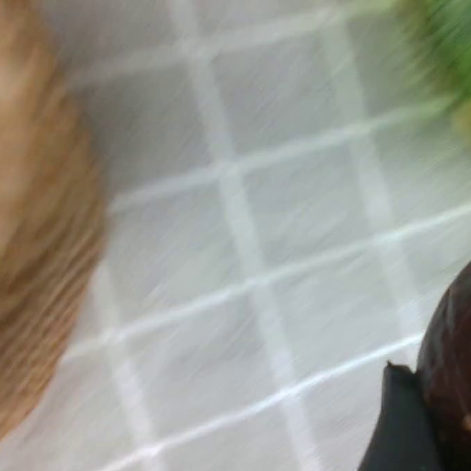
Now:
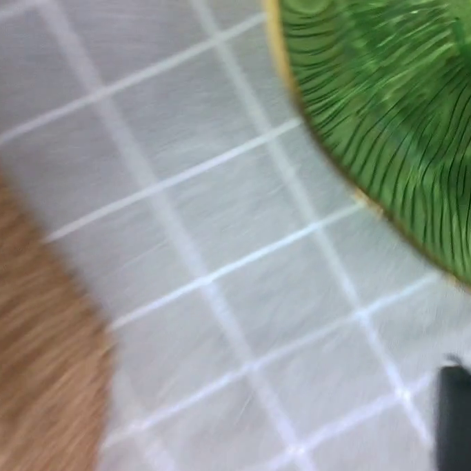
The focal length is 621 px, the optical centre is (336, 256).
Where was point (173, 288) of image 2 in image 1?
[186, 178]
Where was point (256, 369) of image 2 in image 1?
[264, 286]
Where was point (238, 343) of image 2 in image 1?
[250, 251]
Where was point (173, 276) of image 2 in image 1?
[188, 164]
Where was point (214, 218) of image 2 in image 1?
[243, 109]
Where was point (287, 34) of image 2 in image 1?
out of view
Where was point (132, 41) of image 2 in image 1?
out of view
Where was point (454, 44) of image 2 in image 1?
out of view
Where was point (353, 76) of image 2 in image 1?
out of view
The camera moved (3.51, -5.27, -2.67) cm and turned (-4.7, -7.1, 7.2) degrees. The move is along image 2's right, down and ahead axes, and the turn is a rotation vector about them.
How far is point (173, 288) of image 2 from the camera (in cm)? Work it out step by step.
Same point in image 1: (186, 178)
Lens distortion: small
Corrected for the turn = (186, 178) rotated by (4.7, 7.1, -7.2) degrees = (252, 143)
Disparity in y = 143 - 288 = -145 px
Pixels from centre = 143 - 256 = -113 px
Depth = (focal length * move down - pixels from centre * move ahead) / disparity = (621 * (-5.27) - (-113) * (-2.67)) / (-145) = (-3272.67 - 301.71) / (-145) = -3574.38 / (-145) = 24.7 cm
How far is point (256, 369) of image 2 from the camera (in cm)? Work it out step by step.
Same point in image 1: (264, 286)
Lens distortion: small
Corrected for the turn = (264, 286) rotated by (4.7, 7.1, -7.2) degrees = (342, 239)
Disparity in y = 239 - 369 = -130 px
Pixels from centre = 239 - 256 = -17 px
Depth = (focal length * move down - pixels from centre * move ahead) / disparity = (621 * (-5.27) - (-17) * (-2.67)) / (-130) = (-3272.67 - 45.39) / (-130) = -3318.06 / (-130) = 25.5 cm
